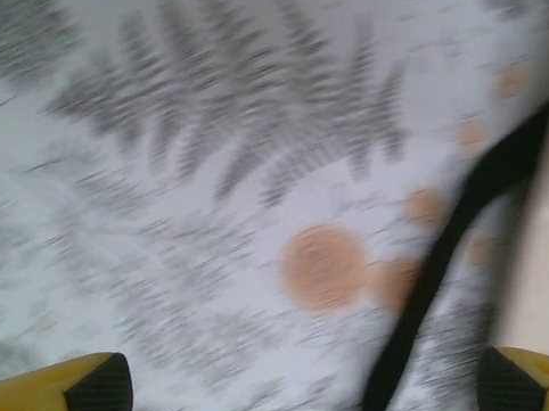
Input: What is the Euclidean distance between the surface at (285,65) and the surface at (234,159) (centimetres)? Roughly is fine.
Output: 5 centimetres
Input: What's the z-distance of the surface at (436,18) from the camera (centimetres)? Roughly is fine.
Output: 21 centimetres
Input: What distance separates the surface at (234,159) from the camera (centimetres)? Roughly is fine.
Output: 20 centimetres
Input: What distance is there between the surface at (11,17) and the surface at (85,248) (centimetres)? Roughly is fine.
Output: 10 centimetres
Input: Camera distance of the surface at (285,65) (centimetres)? Roughly is fine.
Output: 20 centimetres
Input: Depth of the surface at (85,248) from the viewer (centimetres)? Roughly is fine.
Output: 19 centimetres
Input: Depth to the surface at (201,292), please. Give it in centimetres. Roughly is fine.
Output: 20 centimetres
